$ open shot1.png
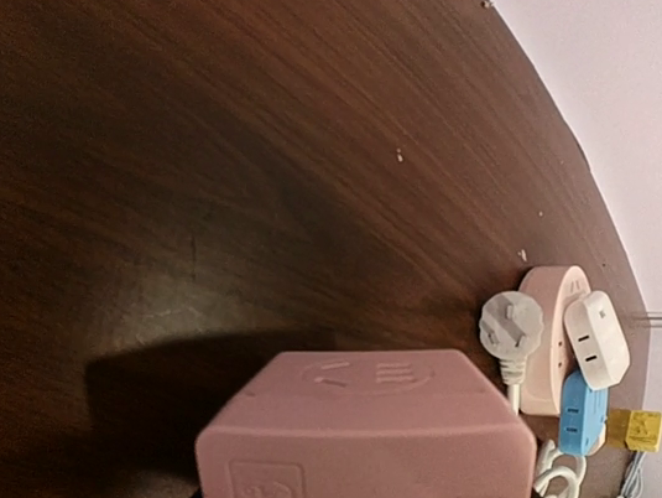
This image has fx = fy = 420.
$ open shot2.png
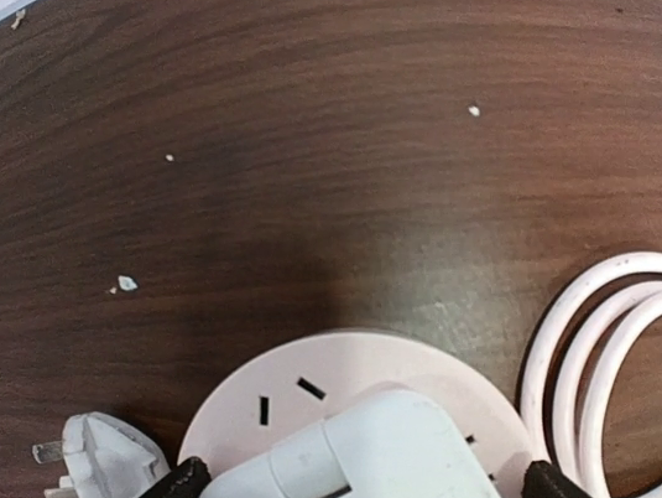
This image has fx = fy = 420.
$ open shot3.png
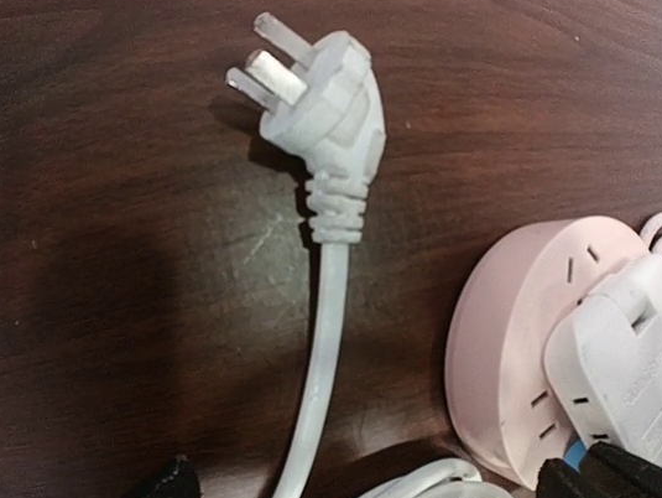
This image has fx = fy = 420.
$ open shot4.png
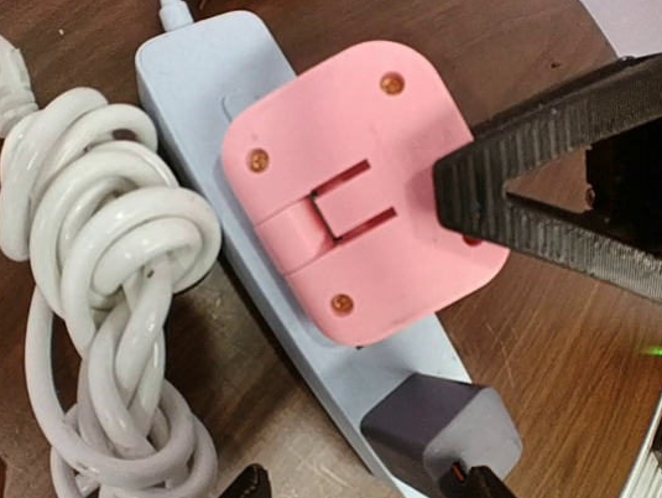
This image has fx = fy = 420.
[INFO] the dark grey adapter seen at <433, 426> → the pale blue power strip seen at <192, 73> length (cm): 11.6
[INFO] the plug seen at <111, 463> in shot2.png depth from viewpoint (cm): 10.9
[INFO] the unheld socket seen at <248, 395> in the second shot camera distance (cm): 9.4
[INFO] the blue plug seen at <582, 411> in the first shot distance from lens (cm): 19.8
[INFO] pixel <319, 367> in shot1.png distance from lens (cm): 9.8
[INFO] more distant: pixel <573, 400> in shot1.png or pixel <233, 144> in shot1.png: pixel <573, 400> in shot1.png
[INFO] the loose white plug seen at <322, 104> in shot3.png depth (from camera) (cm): 9.0
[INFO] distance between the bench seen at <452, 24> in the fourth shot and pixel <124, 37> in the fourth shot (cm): 16.1
